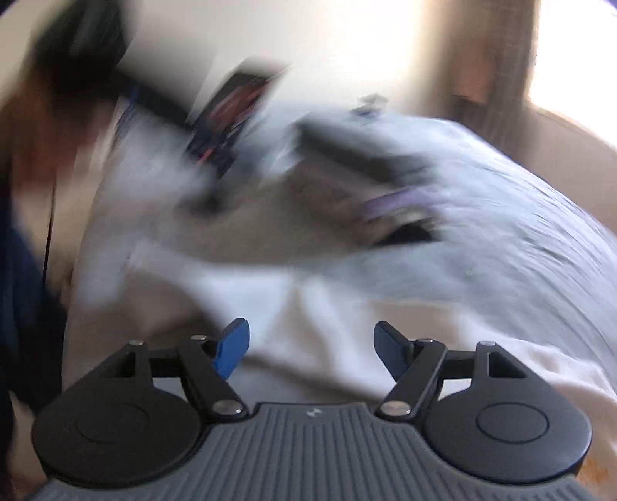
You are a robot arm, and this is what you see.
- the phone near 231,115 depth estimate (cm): 33.2
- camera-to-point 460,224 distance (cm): 44.3
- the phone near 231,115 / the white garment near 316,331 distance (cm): 28.7
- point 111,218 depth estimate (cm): 30.9
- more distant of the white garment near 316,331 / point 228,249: point 228,249
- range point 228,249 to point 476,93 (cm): 252.9
